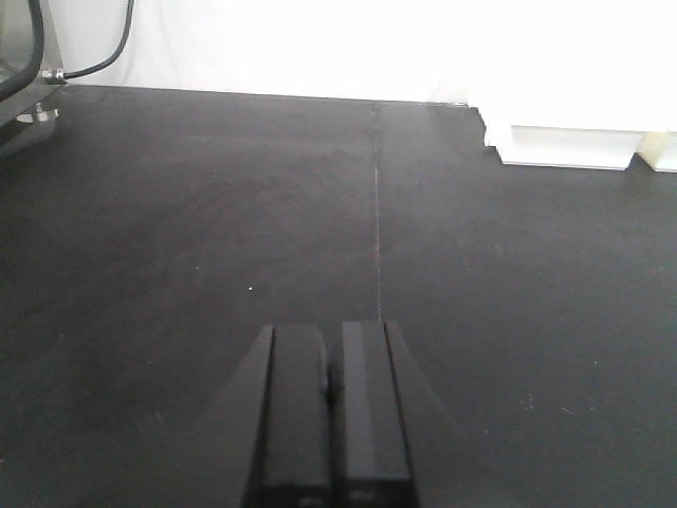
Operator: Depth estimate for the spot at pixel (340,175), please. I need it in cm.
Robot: 53.8
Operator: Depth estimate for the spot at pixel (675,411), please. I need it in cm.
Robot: 29.6
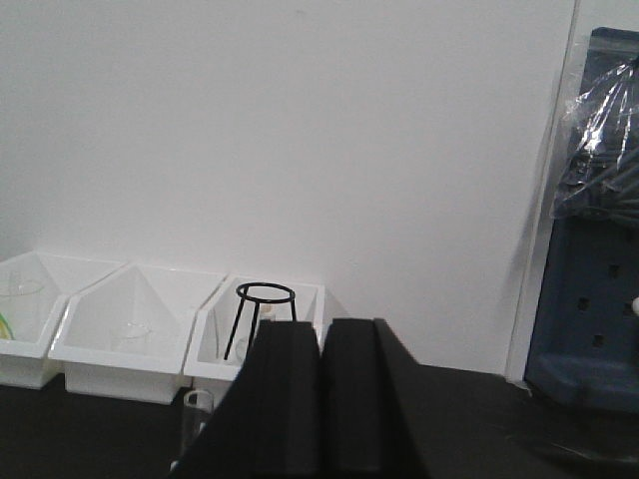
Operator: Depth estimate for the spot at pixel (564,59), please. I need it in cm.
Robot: 72.7
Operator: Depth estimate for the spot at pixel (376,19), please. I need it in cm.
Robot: 72.3
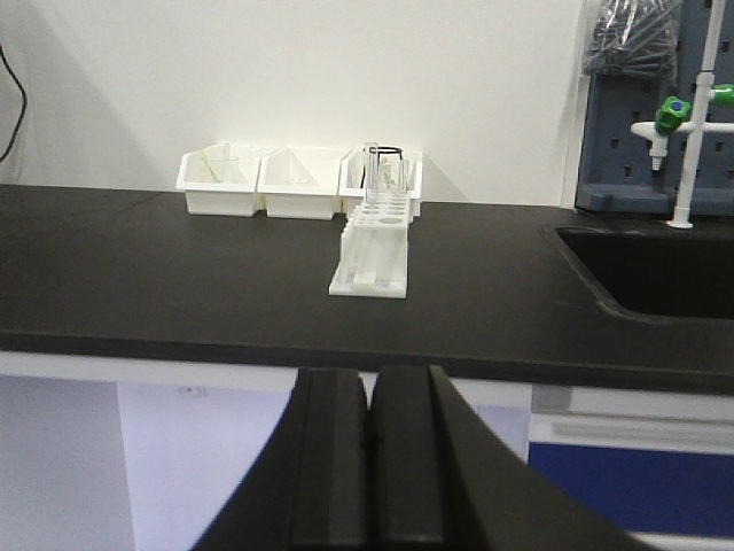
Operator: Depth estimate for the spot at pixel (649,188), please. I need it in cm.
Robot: 117.6
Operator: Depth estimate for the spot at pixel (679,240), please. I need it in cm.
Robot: 102.9
